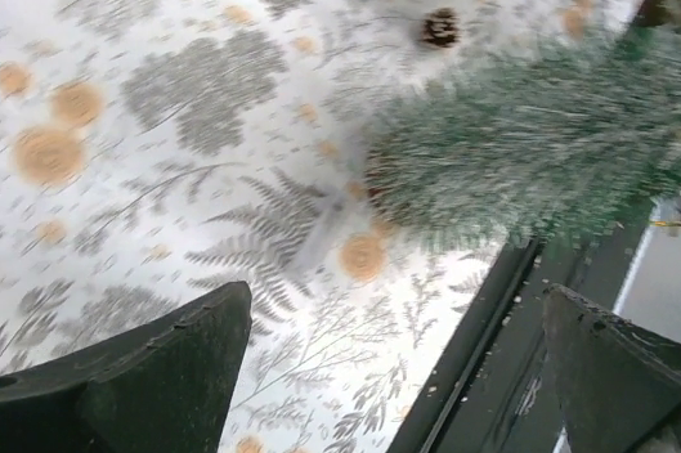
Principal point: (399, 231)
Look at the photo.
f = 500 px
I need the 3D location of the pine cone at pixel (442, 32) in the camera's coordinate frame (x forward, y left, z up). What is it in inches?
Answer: (18.6, -1.6, 7.4)
